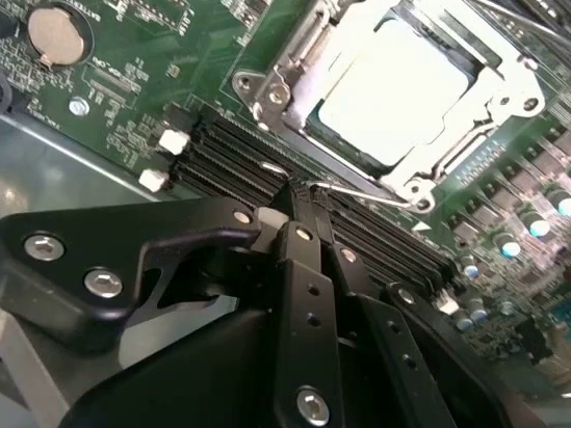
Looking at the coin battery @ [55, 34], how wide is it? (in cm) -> That'd be about 2.3 cm.
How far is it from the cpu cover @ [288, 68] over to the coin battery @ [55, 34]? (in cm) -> About 8.5 cm apart.
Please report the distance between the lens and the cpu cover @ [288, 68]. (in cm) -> The cpu cover @ [288, 68] sits about 14.9 cm away.
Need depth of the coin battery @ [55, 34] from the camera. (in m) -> The coin battery @ [55, 34] sits about 0.147 m away.
